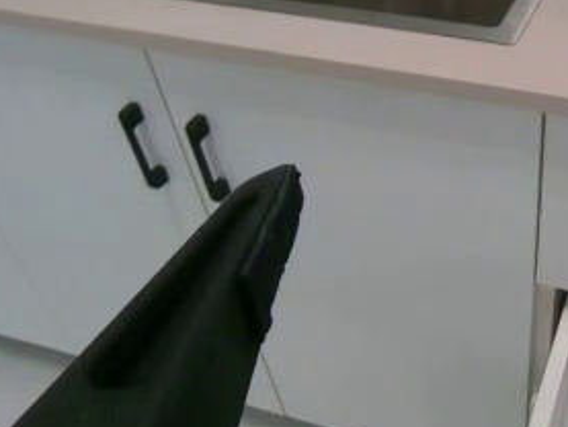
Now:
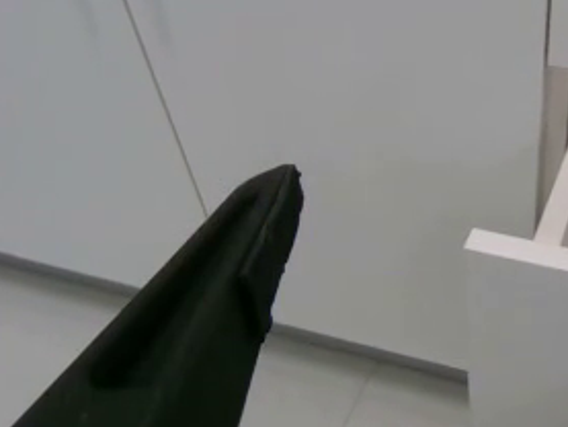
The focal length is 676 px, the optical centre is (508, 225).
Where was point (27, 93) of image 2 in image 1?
[116, 257]
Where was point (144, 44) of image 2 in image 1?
hidden
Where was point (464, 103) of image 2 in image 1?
[472, 300]
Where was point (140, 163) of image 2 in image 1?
hidden
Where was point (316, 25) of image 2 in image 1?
[358, 243]
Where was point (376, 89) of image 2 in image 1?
[403, 285]
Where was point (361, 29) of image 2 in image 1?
[393, 249]
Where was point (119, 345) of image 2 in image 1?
on the gripper
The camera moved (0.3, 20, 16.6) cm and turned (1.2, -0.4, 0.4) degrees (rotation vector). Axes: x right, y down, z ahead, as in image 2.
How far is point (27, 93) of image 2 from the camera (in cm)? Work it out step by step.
Match in image 1: (116, 257)
Lens distortion: small
Corrected for the turn = (116, 257) rotated by (-1.2, 0.4, -0.4) degrees = (122, 274)
Shift in y = 274 - 93 = 181 px
Pixels from centre = 274 - 225 = 49 px
Depth = (focal length · move down - pixels from centre · move ahead) / shift = (676 · 20 - 49 · 16.6) / 181 = (13520 - 813.4) / 181 = 12706.6 / 181 = 70.2 cm
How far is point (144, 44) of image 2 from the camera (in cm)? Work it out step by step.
Match in image 1: hidden, so can't triangulate
Depth ≈ 61.5 cm
